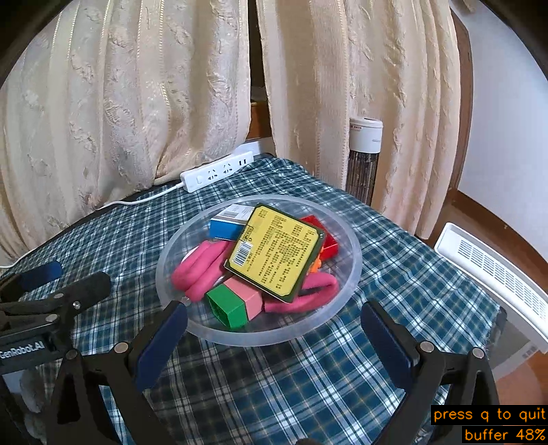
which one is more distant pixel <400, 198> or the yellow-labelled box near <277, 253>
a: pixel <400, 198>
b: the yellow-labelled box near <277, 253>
a
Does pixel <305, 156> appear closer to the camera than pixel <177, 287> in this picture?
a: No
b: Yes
a
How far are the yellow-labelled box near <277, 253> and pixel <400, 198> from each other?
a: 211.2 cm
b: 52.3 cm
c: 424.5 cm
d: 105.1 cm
d
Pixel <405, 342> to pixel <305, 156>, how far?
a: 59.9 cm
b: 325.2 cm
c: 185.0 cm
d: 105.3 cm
a
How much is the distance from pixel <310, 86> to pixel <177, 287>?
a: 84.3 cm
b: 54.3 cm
b
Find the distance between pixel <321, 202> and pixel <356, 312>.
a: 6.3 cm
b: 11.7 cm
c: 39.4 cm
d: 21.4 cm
d
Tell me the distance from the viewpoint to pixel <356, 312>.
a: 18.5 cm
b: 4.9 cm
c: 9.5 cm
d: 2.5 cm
a
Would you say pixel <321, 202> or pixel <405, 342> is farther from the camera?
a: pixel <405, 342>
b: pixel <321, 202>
b
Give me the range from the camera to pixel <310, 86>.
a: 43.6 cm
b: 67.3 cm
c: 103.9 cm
a
